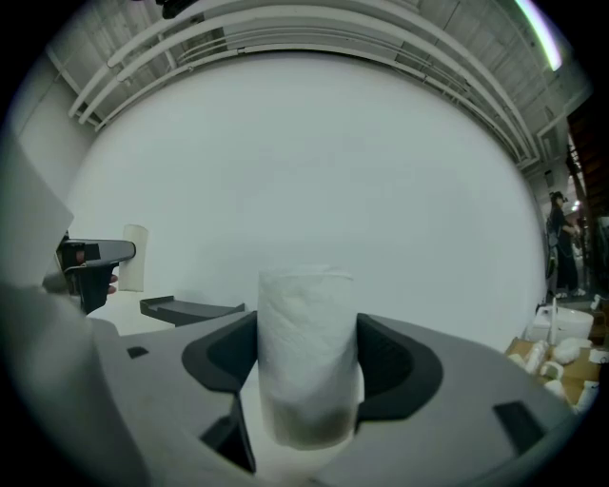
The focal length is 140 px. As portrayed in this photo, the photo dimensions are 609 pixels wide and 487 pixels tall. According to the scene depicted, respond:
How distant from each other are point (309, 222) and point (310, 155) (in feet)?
0.517

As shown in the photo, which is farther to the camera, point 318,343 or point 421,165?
point 421,165

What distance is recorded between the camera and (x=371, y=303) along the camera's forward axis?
270mm

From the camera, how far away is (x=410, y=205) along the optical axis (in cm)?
29.2

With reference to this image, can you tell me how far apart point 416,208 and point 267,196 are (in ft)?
1.133

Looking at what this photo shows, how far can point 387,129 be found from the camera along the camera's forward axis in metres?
0.316

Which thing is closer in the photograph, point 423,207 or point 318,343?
point 318,343

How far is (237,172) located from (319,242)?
241 millimetres

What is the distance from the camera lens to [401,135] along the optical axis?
315 millimetres

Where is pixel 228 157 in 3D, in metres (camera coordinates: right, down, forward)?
(-0.185, -0.203, 0.293)

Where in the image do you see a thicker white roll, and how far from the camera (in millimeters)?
(309,357), 80 millimeters

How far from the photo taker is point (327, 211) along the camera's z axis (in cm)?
29.0

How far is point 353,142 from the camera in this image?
12.16 inches

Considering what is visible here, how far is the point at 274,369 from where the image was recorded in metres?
0.081

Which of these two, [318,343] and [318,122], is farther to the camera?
[318,122]

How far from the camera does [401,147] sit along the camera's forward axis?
30.9cm

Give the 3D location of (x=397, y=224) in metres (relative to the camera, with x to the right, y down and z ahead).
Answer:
(0.203, -0.040, 0.287)

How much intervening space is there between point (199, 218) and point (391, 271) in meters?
0.440

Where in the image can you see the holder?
(191,309)
